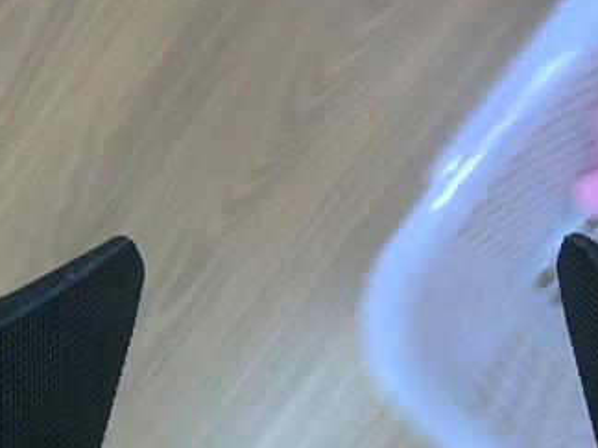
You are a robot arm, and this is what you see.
What's the camera depth reading for the spot at pixel [146, 200]? A rough figure will do. About 15 inches from the camera.
In this picture, how far from the camera is the spot at pixel [443, 19]? A rough figure will do. The spot at pixel [443, 19] sits about 13 inches away.
How distant is the spot at pixel [211, 168] from the spot at pixel [155, 318]? A rough figure will do. It comes to 3 inches.
Is the spot at pixel [170, 400] less than 20 inches from the camera? Yep.
Figure out whether the spot at pixel [523, 181] or the spot at pixel [211, 168] is nearer the camera. the spot at pixel [523, 181]
Give me the depth of the spot at pixel [593, 111]. A rough figure will do. It's roughly 9 inches from the lens.
Estimate the distance from the camera to the spot at pixel [155, 318]. A rough figure will do. 15 inches, roughly.
what is distance between the spot at pixel [170, 400] and the spot at pixel [523, 181]
A rough figure will do. Around 9 inches, point to point.
